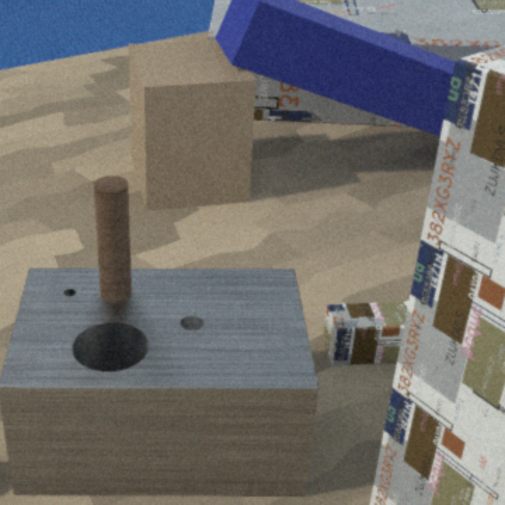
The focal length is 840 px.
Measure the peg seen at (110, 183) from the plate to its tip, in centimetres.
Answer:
5 centimeters.
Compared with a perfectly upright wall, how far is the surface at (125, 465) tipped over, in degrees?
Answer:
0 deg.
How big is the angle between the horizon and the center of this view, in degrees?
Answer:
33 deg.
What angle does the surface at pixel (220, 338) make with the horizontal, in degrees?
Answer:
0 deg.
